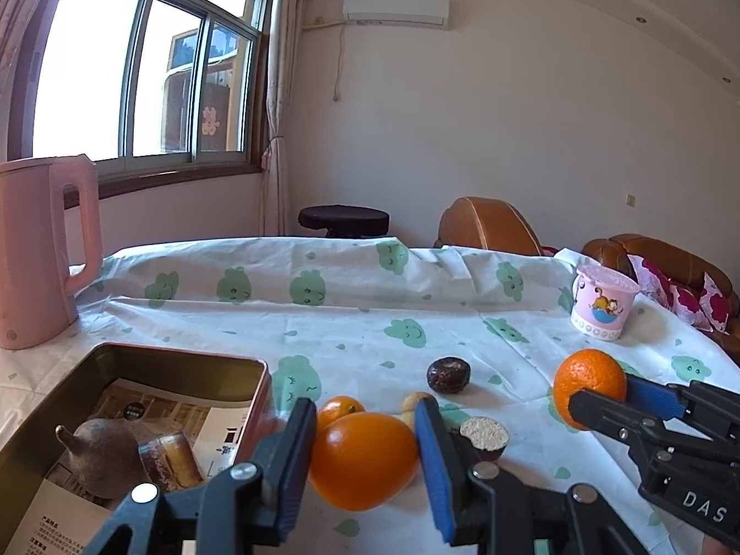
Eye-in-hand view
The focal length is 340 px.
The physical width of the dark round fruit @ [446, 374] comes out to 3.6 cm.
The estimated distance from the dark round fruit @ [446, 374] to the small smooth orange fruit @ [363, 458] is 18.0 cm.
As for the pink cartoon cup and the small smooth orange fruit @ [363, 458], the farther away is the pink cartoon cup.
